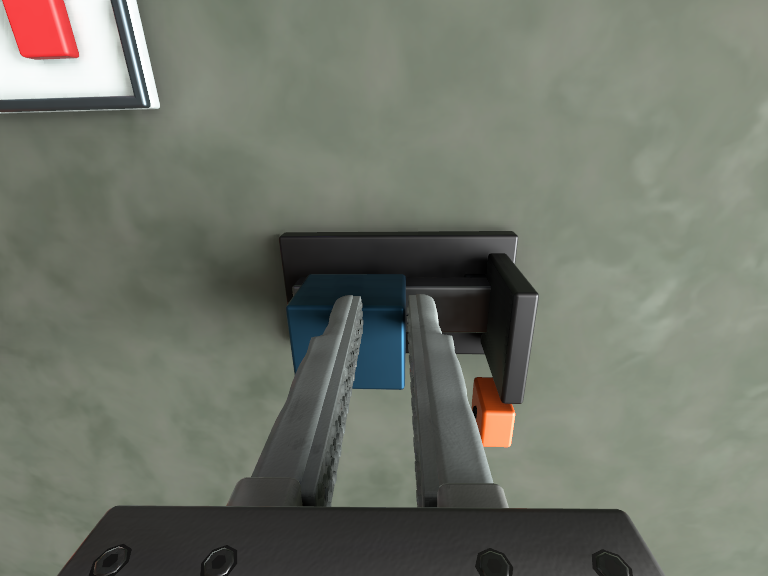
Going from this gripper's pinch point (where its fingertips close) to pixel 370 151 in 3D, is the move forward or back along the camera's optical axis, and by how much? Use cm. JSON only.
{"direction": "forward", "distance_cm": 4.2}

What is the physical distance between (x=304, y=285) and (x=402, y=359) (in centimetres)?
6.3

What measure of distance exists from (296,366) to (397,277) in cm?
6.9

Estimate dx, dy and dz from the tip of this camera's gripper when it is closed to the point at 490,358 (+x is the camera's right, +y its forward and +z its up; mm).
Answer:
(59, 39, -28)

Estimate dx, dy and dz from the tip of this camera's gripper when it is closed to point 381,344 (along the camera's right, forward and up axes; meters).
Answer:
(-0.002, 0.006, -0.016)

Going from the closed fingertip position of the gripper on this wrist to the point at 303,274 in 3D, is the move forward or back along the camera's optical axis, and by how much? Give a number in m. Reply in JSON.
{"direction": "forward", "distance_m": 0.060}

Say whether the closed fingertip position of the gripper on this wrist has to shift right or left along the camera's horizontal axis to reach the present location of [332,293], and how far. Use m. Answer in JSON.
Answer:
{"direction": "left", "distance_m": 0.026}

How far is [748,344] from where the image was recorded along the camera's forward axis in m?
0.241

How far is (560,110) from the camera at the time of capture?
0.643 feet

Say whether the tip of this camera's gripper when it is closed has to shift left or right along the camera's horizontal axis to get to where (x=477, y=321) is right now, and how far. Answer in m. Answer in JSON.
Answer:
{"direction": "right", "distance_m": 0.053}

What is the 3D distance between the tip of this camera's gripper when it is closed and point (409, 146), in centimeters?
9.9

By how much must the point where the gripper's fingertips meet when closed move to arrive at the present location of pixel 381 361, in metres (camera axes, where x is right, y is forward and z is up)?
(-0.002, 0.010, -0.024)

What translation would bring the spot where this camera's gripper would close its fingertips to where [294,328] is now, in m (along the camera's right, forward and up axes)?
(-0.042, 0.006, -0.008)

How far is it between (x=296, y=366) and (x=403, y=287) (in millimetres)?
65

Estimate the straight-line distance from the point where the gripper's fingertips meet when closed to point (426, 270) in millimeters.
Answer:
63

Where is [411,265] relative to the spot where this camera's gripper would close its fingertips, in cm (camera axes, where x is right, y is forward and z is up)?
(1.6, 5.4, 2.4)

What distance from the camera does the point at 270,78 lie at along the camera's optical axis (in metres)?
0.199

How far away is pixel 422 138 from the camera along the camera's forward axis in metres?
0.205

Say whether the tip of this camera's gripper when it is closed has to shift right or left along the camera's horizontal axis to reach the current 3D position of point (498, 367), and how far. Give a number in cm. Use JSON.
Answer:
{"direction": "right", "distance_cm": 5.7}

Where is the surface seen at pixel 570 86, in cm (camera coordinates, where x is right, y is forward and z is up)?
(9.6, 19.2, 10.4)
